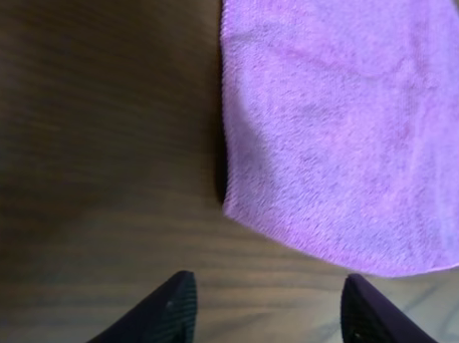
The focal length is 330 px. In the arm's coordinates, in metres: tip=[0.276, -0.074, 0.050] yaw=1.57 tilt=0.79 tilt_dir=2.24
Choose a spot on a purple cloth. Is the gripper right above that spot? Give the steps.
Purple cloth: at (359, 88)
Where the gripper would land: (178, 248)
Offset right in the image ≈ 0.119 m
Offset up in the image ≈ 0.090 m
Image right, in the arm's axes = (cos(yaw), sin(yaw)) = (cos(1.57), sin(1.57)) = (0.001, 1.000)
Image up, in the arm's axes = (-sin(yaw), cos(yaw)) = (-1.000, 0.001)
Move = offset right · image right + offset up · image up = 0.119 · (0.001, 1.000) + 0.090 · (-1.000, 0.001) = (-0.090, 0.119) m
Target = tip + move = (0.276, -0.074) + (-0.090, 0.119) = (0.186, 0.045) m
Length of the move = √((-0.090)² + 0.119²) = 0.149 m
Lined up (within 0.02 m)? 0.149 ≥ 0.02, so no
